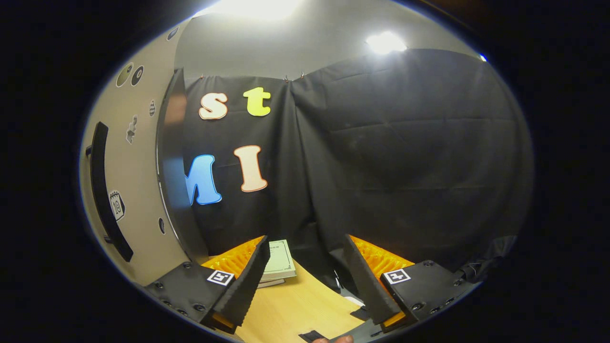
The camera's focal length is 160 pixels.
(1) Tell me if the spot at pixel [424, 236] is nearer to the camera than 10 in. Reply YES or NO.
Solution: NO.
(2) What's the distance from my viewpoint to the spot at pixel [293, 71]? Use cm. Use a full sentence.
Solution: Looking through the camera, the spot at pixel [293, 71] is about 109.3 cm away.
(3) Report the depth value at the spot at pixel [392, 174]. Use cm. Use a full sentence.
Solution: From where the picture was taken, the spot at pixel [392, 174] is about 64.4 cm away.
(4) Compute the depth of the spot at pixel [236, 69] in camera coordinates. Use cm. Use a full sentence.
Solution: From where the picture was taken, the spot at pixel [236, 69] is about 83.8 cm away.
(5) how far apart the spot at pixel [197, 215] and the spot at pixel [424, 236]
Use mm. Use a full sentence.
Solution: distance from the spot at pixel [197, 215] to the spot at pixel [424, 236] is roughly 1195 mm
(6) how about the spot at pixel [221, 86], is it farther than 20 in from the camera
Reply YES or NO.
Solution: YES.
